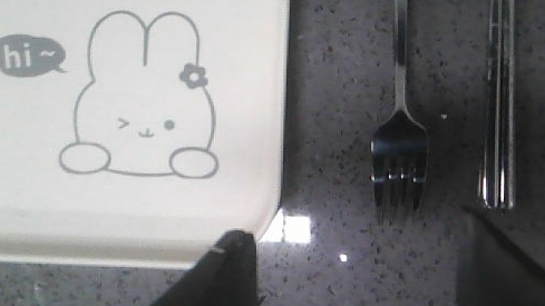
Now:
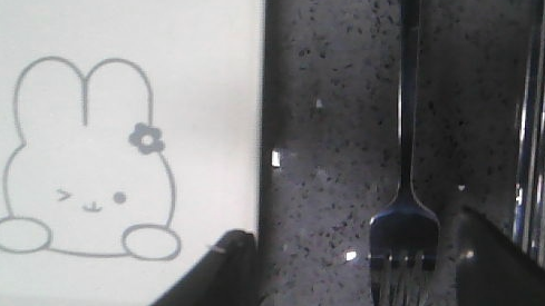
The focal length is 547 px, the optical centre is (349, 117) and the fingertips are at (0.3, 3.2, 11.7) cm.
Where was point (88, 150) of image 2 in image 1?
[145, 86]
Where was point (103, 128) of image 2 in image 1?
[158, 68]
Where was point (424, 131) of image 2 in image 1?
[413, 71]
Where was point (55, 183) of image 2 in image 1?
[116, 113]
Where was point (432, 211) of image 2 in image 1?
[422, 125]
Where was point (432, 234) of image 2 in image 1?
[422, 150]
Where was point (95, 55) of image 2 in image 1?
[155, 9]
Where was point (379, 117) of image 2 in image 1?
[377, 60]
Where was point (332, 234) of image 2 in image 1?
[341, 156]
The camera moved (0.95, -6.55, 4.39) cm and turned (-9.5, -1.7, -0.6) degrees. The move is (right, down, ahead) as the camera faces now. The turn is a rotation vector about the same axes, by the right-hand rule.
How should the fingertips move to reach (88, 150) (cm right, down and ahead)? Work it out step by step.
Match in image 1: (145, 86)
Lens distortion: small
Without the rotation = (145, 86) rotated by (9.5, 1.7, 0.6) degrees = (160, -8)
Parallax in y = -8 - 150 = -158 px
Pixels from centre = -8 - 117 = -125 px
Depth = (focal length * move down - pixels from centre * move ahead) / parallax = (547 * (-6.55) - (-125) * 4.39) / (-158) = (-3582.85 - (-548.75)) / (-158) = -3034.1 / (-158) = 19.2 cm
Right of the camera = (x - centre x) * depth / focal length = (88 - 349) * 19.2 / 547 = -9.2 cm
Down from the camera = (y - centre y) * depth / focal length = (150 - 117) * 19.2 / 547 = 1.2 cm
From the fingertips = (right, down, depth) - fingertips = (-9.2, 1.2, 19.2) - (0.3, 3.2, 11.7) = (-9.5, -2.0, 7.5) cm
Between the fingers? no
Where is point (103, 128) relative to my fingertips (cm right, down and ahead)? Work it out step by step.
Match in image 1: (158, 68)
Lens distortion: small
Without the rotation = (158, 68) rotated by (9.5, 1.7, 0.6) degrees = (172, -27)
Parallax in y = -27 - 128 = -155 px
Pixels from centre = -27 - 117 = -144 px
Depth = (focal length * move down - pixels from centre * move ahead) / parallax = (547 * (-6.55) - (-144) * 4.39) / (-155) = (-3582.85 - (-632.16)) / (-155) = -2950.69 / (-155) = 19.0 cm
Right of the camera = (x - centre x) * depth / focal length = (103 - 349) * 19.0 / 547 = -8.5 cm
Down from the camera = (y - centre y) * depth / focal length = (128 - 117) * 19.0 / 547 = 0.4 cm
From the fingertips = (right, down, depth) - fingertips = (-8.5, 0.4, 19.0) - (0.3, 3.2, 11.7) = (-8.8, -2.8, 7.3) cm
Between the fingers? no
